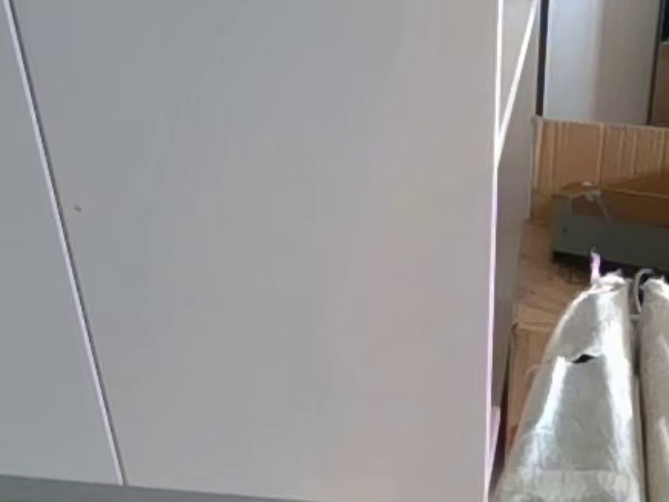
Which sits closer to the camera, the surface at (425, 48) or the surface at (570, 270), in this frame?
the surface at (425, 48)
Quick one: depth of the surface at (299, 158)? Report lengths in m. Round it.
roughly 0.78 metres
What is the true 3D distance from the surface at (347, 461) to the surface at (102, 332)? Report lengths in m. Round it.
roughly 0.24 metres
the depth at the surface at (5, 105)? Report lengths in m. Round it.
roughly 0.83 metres
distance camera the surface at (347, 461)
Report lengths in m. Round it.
roughly 0.92 metres
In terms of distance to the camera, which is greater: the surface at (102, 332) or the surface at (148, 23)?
the surface at (102, 332)
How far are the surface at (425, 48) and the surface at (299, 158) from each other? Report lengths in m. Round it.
roughly 0.13 metres
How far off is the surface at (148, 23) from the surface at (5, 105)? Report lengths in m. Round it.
roughly 0.14 metres
